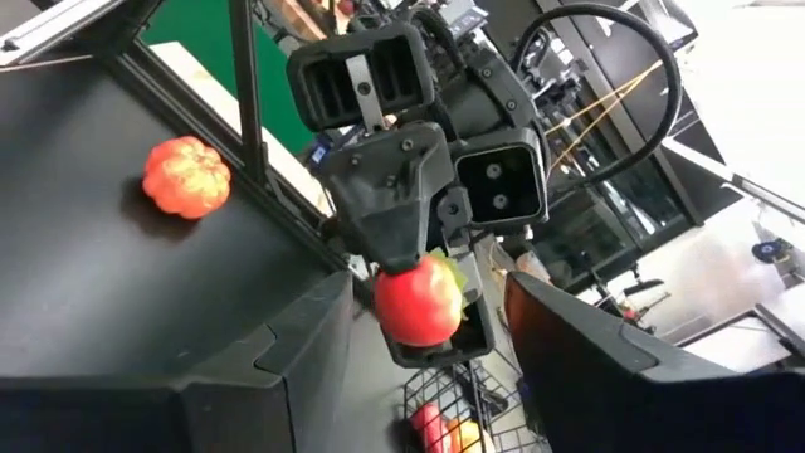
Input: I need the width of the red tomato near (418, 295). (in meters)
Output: I'd estimate 0.032 meters.
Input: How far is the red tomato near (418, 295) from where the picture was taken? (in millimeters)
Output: I'd estimate 141 millimeters.
